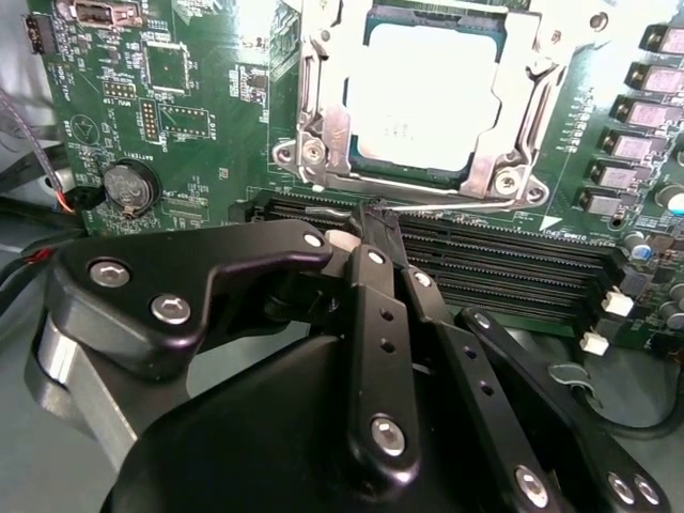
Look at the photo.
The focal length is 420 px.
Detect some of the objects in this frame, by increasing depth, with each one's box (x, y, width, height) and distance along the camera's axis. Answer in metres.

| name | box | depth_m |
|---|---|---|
| metal CPU socket bracket | [273, 0, 303, 211] | 0.126 |
| green motherboard | [29, 0, 655, 347] | 0.156 |

